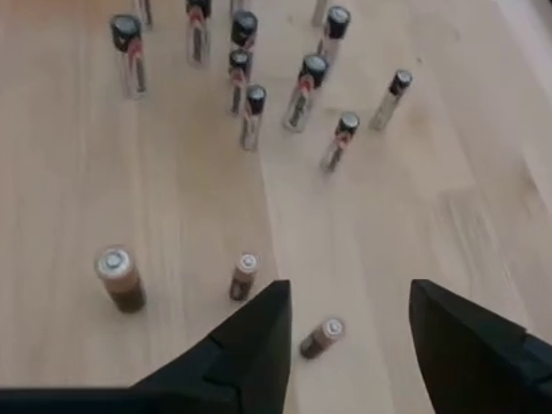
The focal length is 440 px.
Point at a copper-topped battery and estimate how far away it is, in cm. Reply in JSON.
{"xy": [115, 266], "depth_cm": 15.8}
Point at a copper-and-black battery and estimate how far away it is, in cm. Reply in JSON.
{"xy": [314, 66], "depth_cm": 22.7}
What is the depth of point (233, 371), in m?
0.062
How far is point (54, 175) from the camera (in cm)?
21.9
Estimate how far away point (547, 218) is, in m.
0.281
